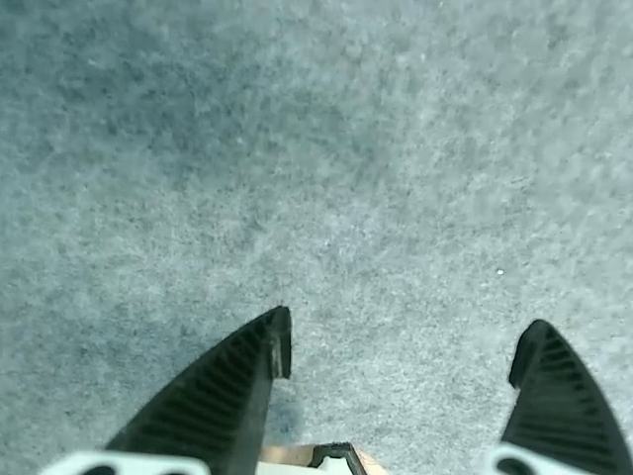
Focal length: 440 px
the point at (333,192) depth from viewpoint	168 millimeters.
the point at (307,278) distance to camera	179 millimeters.
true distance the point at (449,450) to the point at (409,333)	66 millimeters.
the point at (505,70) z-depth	157 millimeters.
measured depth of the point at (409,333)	188 millimeters.
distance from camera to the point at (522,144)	165 millimeters.
